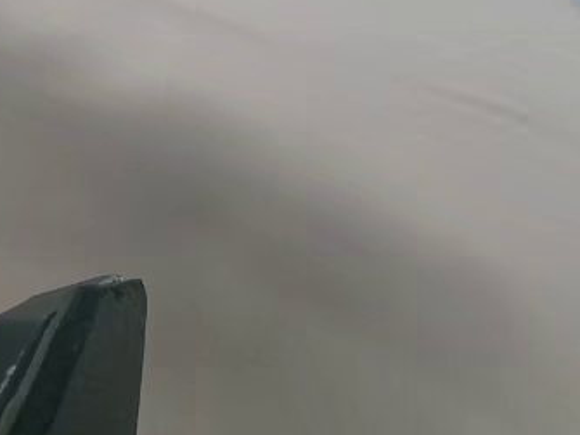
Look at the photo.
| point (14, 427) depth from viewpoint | 0.059 meters. |
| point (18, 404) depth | 0.061 meters. |
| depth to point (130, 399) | 0.088 meters. |
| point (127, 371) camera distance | 0.088 meters. |
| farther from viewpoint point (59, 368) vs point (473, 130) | Point (473, 130). |
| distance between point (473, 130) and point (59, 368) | 0.178 meters. |
